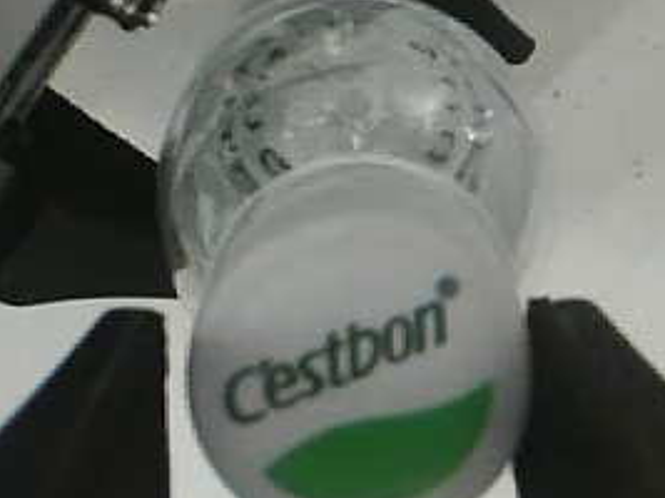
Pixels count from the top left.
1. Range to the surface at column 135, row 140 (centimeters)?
About 27.8 centimeters
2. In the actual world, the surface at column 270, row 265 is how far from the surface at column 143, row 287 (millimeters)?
About 101 millimeters
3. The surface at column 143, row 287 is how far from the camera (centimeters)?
About 20.6 centimeters
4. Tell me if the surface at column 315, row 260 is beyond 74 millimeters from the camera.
Yes
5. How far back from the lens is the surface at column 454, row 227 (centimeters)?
About 11.1 centimeters
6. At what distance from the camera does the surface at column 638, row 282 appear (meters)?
About 0.287 meters
